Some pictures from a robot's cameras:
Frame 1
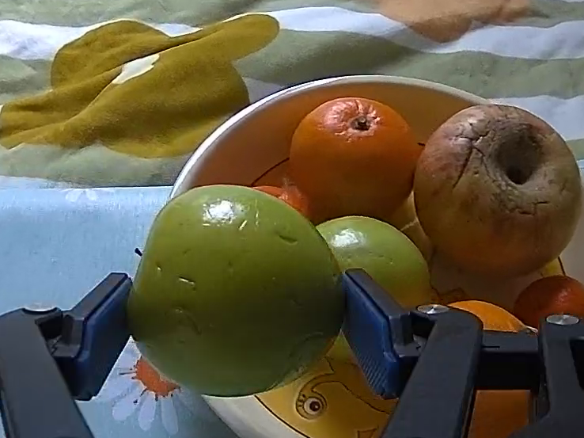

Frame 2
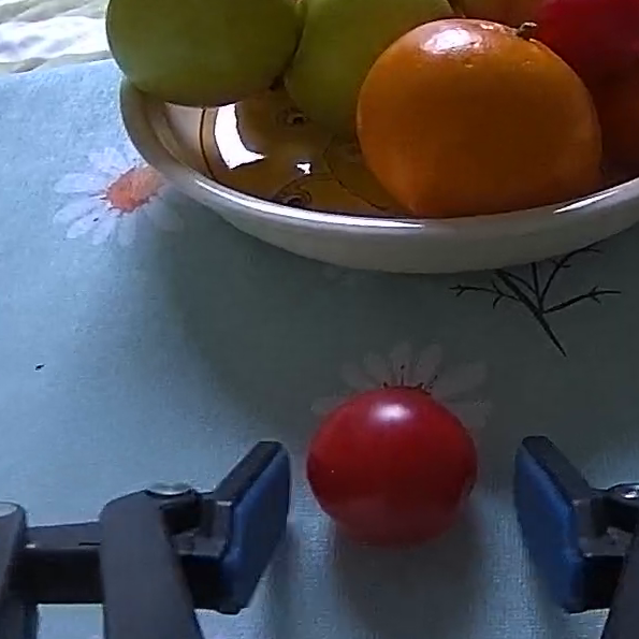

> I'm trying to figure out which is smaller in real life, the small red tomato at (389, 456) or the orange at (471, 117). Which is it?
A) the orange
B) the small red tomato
B)
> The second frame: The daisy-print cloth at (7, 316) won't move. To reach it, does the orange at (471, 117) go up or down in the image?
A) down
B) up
A)
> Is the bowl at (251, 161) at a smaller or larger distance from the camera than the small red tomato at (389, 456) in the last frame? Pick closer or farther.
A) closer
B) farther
B)
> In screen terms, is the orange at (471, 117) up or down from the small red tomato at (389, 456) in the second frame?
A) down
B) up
B)
